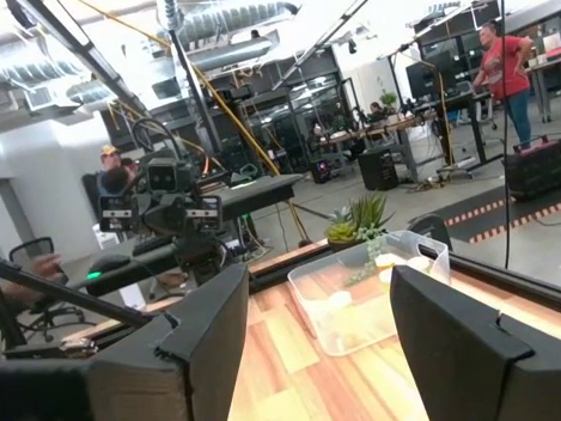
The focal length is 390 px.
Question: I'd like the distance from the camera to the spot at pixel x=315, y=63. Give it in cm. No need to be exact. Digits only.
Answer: 537

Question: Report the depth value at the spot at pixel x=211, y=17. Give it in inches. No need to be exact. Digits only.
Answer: 166

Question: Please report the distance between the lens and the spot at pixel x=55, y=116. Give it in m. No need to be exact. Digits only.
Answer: 4.88

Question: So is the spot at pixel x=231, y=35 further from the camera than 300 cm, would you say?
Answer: Yes

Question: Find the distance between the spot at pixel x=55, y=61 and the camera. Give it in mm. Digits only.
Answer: 4005

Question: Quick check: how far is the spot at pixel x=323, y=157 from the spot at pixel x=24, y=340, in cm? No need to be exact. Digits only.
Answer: 503

